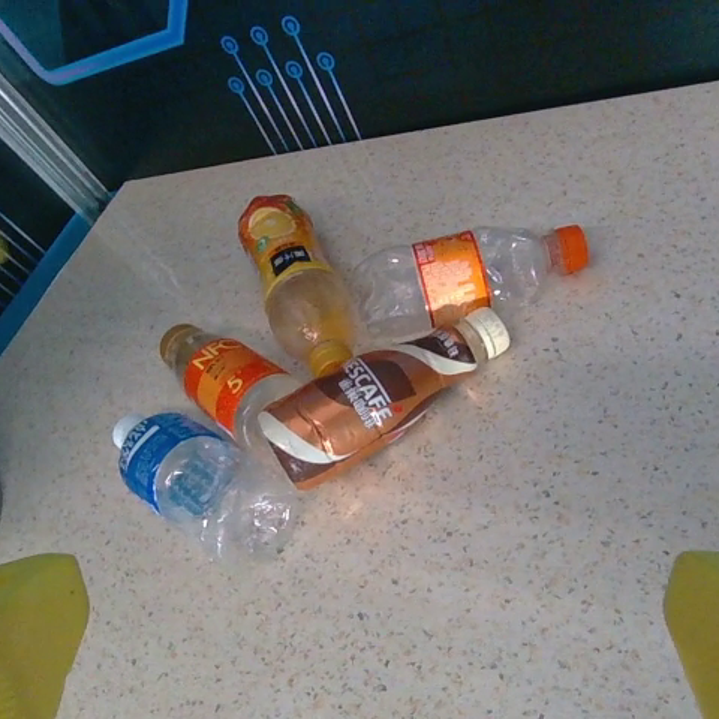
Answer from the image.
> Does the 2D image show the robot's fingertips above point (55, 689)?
yes
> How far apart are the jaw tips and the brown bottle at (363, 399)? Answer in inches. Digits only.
9.8
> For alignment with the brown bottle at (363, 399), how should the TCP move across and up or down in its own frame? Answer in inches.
0.1 left, 3.8 down
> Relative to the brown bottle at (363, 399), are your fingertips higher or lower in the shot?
lower
